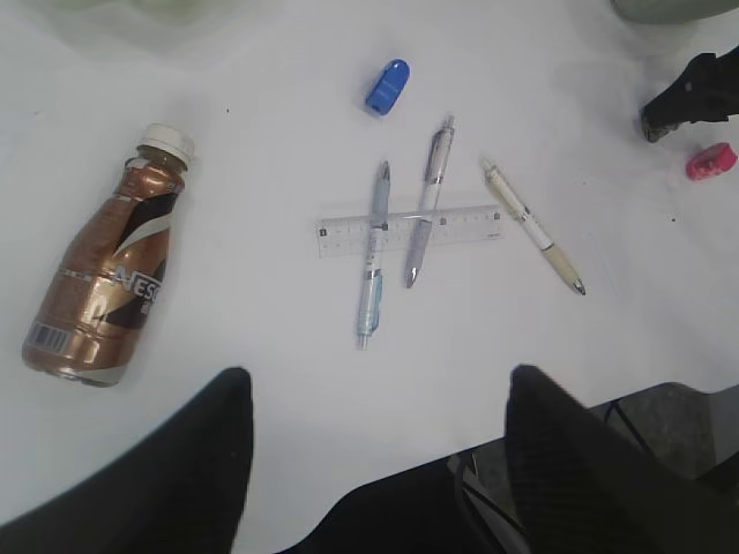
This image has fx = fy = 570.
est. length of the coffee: 163mm
